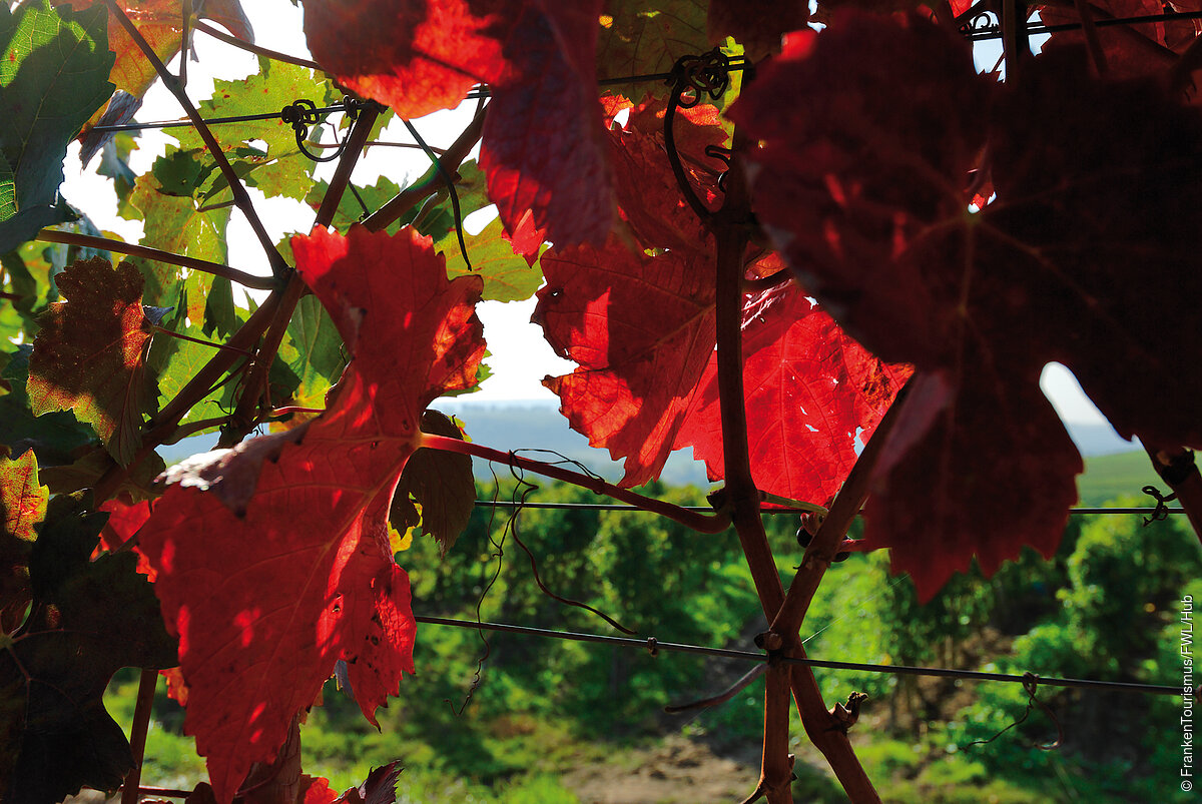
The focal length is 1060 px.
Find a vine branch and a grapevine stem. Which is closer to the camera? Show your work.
Vine branch: pixel (294, 291), depth ~ 63.6 cm
Grapevine stem: pixel (746, 488), depth ~ 48.3 cm
Depths: 48.3 < 63.6
Closer: grapevine stem
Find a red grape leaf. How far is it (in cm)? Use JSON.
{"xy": [629, 345], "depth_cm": 55.0}
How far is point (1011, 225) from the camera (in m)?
0.38
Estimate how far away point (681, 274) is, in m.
0.54
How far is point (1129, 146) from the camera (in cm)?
37.0
